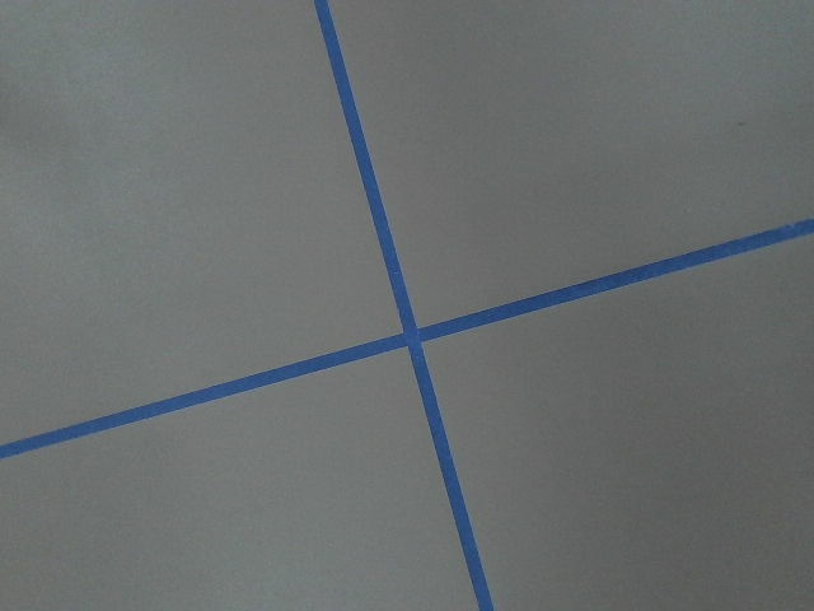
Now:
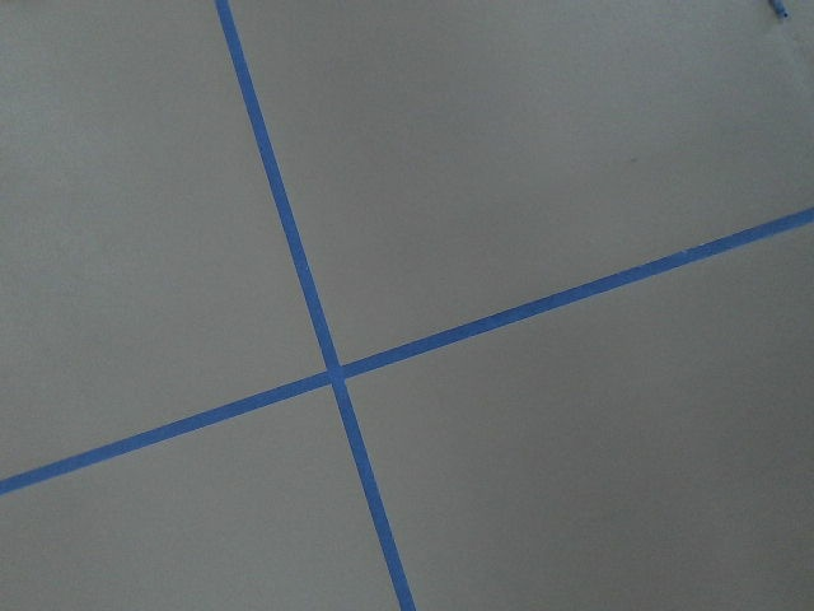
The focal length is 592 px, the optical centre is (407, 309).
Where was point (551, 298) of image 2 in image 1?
[642, 268]
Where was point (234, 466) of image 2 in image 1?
[310, 421]
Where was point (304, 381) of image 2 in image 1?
[381, 342]
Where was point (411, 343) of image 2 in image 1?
[491, 308]
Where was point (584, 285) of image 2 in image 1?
[679, 256]
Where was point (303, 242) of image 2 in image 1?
[384, 200]
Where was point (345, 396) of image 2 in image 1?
[421, 359]
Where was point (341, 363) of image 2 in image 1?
[418, 326]
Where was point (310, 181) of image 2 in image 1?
[394, 137]
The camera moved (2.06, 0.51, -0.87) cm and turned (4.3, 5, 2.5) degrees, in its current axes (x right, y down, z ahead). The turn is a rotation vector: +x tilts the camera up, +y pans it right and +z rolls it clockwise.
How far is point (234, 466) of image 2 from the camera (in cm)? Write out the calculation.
In image 1: (310, 421)
Lens distortion: small
With the camera's turn undone = (310, 421) rotated by (-4.3, -5, -2.5) degrees = (260, 476)
Shift in x = 260 - 234 = 26 px
Pixels from centre = 260 - 407 = -147 px
Depth = (focal length * move right - pixels from centre * move ahead) / shift = (592 * 2.06 - (-147) * (-0.87)) / 26 = (1219.52 - 127.89) / 26 = 1091.63 / 26 = 42.0 cm
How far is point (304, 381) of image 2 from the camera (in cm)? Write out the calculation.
In image 1: (381, 342)
Lens distortion: small
With the camera's turn undone = (381, 342) rotated by (-4.3, -5, -2.5) degrees = (331, 390)
Shift in x = 331 - 304 = 27 px
Pixels from centre = 331 - 407 = -76 px
Depth = (focal length * move right - pixels from centre * move ahead) / shift = (592 * 2.06 - (-76) * (-0.87)) / 27 = (1219.52 - 66.12) / 27 = 1153.4 / 27 = 42.7 cm
